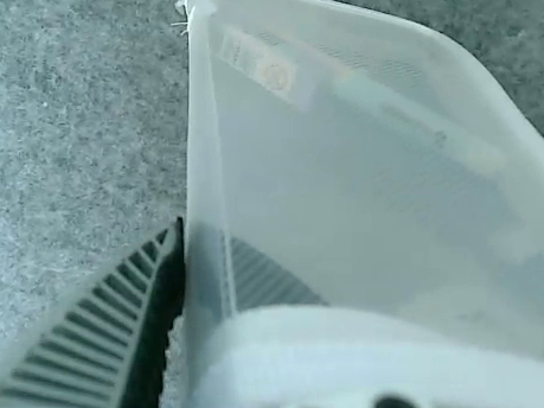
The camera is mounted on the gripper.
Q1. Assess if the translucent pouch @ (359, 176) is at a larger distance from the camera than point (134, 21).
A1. No.

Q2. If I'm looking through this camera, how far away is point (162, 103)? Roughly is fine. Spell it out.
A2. Twenty-six centimetres.

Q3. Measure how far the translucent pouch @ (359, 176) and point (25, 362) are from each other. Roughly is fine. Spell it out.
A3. Fourteen centimetres.

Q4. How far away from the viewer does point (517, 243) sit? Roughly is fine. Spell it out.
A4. Twenty centimetres.

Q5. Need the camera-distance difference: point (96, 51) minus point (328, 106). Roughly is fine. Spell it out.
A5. Six centimetres.

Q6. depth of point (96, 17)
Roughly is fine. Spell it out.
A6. Twenty-five centimetres.

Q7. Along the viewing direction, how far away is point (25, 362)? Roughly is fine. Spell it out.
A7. Seven centimetres.

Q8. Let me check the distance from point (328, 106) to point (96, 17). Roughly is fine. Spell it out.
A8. Thirteen centimetres.

